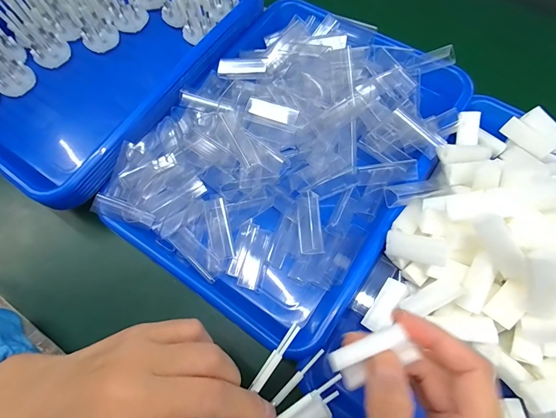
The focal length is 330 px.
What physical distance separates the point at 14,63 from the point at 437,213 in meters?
0.438

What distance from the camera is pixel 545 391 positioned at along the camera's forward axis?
22.4cm

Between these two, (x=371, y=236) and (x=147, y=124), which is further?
(x=147, y=124)

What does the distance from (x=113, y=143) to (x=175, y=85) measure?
0.278 ft

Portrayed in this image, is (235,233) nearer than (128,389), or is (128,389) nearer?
(128,389)

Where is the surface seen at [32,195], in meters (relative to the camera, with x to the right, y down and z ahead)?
(-0.226, -0.013, 0.303)

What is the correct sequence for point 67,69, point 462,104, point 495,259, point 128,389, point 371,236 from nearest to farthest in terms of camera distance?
1. point 128,389
2. point 495,259
3. point 371,236
4. point 462,104
5. point 67,69

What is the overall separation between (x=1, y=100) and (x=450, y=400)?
1.580 feet

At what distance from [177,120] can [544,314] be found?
1.152ft

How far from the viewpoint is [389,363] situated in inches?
7.17

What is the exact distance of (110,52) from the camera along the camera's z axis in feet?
1.257

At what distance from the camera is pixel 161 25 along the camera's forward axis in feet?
1.285

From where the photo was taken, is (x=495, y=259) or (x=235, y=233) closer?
(x=495, y=259)

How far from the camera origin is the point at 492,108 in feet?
1.060

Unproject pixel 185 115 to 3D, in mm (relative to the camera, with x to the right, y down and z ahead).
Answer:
(-98, -100, 352)

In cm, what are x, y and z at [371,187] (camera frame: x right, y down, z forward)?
(9.1, -2.1, 32.1)

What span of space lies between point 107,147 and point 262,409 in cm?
25.9

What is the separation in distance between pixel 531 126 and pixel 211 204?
0.310 m

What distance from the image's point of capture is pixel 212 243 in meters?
0.309

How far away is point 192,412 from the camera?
0.162 metres

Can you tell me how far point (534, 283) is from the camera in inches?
8.35

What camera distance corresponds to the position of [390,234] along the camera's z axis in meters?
0.272

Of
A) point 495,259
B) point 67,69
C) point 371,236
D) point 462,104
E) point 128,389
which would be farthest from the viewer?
point 67,69
